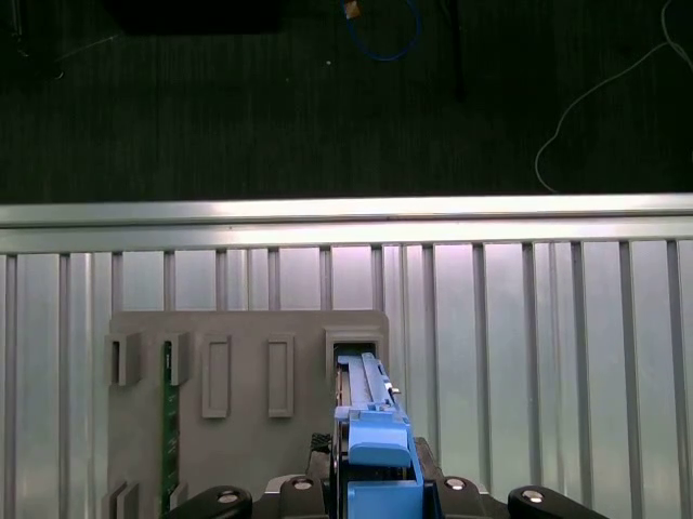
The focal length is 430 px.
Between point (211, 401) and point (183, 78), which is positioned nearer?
point (211, 401)

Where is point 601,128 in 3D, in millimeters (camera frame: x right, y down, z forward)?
(707, -381, 1179)

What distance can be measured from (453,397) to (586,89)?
46.91 inches

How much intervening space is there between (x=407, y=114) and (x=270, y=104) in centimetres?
37.0

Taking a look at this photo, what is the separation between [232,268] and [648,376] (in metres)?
0.337

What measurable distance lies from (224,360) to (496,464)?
8.73 inches

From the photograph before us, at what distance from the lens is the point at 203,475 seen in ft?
1.010

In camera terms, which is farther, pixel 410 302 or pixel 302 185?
pixel 302 185

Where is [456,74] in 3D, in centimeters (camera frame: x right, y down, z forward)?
(29.9, -52.3, 116.4)

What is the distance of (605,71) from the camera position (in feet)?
3.893

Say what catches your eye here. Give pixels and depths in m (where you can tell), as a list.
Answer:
- green board [170, 423]: 0.299 m
- grey rack [249, 334]: 0.313 m
- disk [367, 390]
- desk [540, 325]: 0.334 m

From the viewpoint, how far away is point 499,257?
1.100 feet

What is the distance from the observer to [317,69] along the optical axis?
115.0cm

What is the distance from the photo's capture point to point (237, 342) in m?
0.312

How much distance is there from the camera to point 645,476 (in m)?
0.333

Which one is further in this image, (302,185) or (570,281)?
(302,185)

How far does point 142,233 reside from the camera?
12.70 inches

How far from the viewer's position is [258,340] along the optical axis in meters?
0.313
